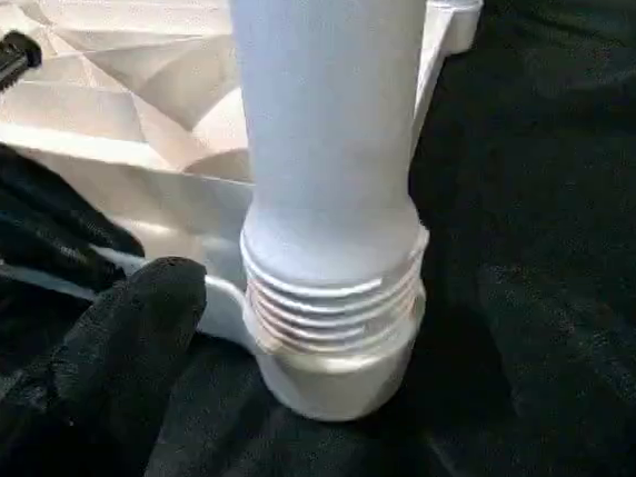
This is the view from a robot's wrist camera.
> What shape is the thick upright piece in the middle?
A cylinder, like a tube
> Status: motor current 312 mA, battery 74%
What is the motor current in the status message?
312 mA
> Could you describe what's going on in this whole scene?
A thick white leg stands in a ridged round socket at the corner of a white plastic panel. The panel lies on dark fabric, and dark gripper fingers reach in from the left side.
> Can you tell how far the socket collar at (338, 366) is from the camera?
12.0 centimeters
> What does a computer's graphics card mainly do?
Renders images for the display
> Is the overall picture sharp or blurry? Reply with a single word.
Blurry
